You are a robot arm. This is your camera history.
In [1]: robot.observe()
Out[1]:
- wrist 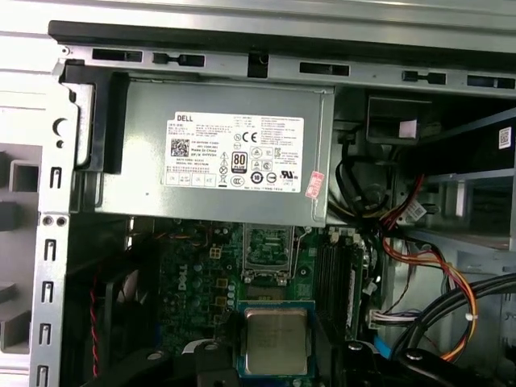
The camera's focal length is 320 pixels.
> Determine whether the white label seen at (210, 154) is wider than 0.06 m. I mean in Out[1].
no
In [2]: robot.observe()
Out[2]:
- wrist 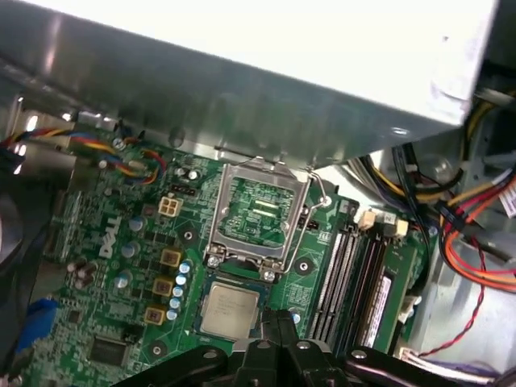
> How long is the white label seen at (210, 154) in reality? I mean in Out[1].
I'd say 0.077 m.
